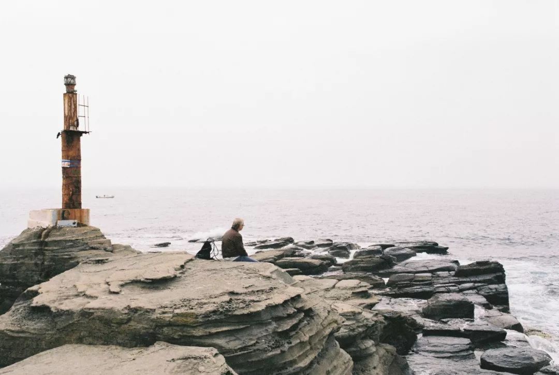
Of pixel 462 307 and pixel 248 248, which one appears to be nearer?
pixel 462 307

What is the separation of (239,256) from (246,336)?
16.0 ft

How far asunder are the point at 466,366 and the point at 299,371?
751 cm

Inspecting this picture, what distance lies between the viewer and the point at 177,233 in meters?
55.1

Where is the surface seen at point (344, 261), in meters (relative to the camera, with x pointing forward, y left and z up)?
(31.09, -4.31, -4.86)

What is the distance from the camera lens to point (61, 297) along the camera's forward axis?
10.4 meters

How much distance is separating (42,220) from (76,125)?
190 inches

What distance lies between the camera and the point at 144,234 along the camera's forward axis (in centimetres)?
5422

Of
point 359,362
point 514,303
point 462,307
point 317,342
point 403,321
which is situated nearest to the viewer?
point 317,342

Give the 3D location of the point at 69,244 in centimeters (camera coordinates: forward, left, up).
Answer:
(1822, 810, -219)

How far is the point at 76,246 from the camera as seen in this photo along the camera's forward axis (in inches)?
721

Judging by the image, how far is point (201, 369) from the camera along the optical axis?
23.5 ft

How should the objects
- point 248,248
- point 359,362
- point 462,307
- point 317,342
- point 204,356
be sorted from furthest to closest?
point 248,248 > point 462,307 > point 359,362 > point 317,342 > point 204,356

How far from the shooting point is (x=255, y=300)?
926 cm

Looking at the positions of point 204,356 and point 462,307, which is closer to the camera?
point 204,356

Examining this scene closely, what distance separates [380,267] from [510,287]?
7128mm

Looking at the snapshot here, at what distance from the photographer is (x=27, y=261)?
58.2 feet

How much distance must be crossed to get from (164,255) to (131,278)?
349 centimetres

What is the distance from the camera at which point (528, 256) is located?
38.4m

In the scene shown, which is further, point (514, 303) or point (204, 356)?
point (514, 303)

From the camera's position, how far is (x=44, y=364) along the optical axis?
25.8 feet

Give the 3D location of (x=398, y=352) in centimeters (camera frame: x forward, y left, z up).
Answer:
(1519, -382, -530)

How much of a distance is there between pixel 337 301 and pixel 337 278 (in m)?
7.24
